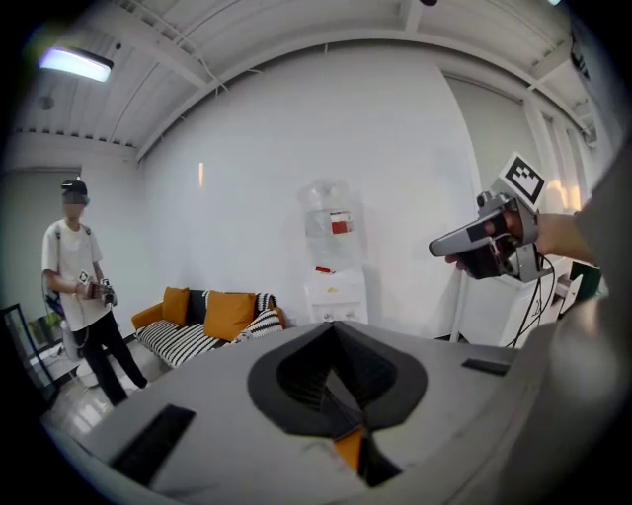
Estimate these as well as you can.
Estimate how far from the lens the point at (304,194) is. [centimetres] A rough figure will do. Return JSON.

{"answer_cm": 67}

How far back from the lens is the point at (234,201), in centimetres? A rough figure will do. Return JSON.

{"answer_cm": 102}

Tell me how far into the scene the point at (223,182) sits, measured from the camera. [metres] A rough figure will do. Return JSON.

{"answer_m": 1.01}

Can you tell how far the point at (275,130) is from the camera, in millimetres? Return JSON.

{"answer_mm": 881}

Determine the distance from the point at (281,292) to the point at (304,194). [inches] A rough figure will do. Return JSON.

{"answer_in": 29}

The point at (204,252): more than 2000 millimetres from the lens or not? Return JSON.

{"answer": false}

